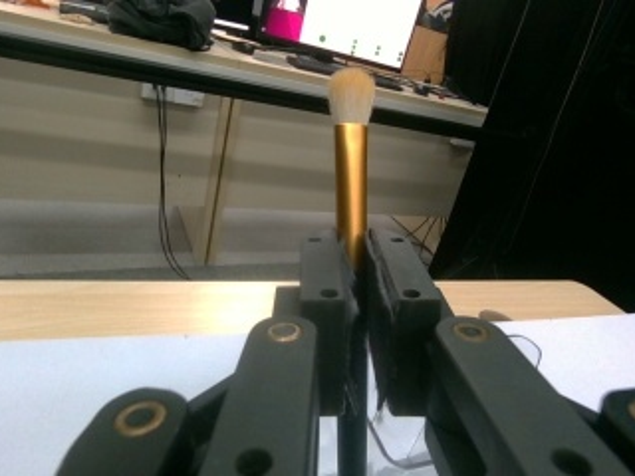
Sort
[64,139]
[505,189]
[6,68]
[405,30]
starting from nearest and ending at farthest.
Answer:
1. [6,68]
2. [64,139]
3. [505,189]
4. [405,30]

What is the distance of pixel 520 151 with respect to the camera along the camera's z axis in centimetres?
137.7

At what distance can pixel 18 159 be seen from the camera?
1.150 m

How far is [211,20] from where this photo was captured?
1.187 metres

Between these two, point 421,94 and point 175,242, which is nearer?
point 175,242

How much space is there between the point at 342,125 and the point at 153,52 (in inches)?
45.79

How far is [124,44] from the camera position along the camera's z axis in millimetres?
1072

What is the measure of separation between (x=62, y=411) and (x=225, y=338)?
0.117m

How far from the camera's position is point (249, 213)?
176.1cm

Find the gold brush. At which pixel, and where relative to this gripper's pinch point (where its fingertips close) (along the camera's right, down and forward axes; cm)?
(350,169), offset (-0.1, -2.2, -2.3)

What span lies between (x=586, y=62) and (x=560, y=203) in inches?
16.84

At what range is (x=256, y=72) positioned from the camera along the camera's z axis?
1.278 metres

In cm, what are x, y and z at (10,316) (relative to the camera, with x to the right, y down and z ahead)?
(-23.2, 5.9, 31.9)

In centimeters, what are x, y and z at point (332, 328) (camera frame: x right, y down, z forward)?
(0.3, 1.6, 7.6)

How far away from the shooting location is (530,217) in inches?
58.38

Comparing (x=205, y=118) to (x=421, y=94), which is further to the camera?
(x=421, y=94)

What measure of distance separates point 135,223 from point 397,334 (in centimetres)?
175.8

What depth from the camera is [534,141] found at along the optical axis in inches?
54.19
